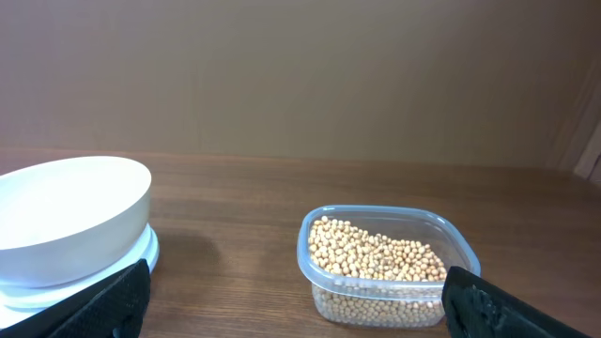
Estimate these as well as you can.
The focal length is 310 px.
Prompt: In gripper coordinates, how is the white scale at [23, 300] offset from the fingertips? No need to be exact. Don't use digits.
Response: left: nine inches, then down: six inches, then forward: five inches

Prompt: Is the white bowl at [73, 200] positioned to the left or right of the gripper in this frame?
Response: left

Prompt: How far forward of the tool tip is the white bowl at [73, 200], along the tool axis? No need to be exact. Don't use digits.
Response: nine inches

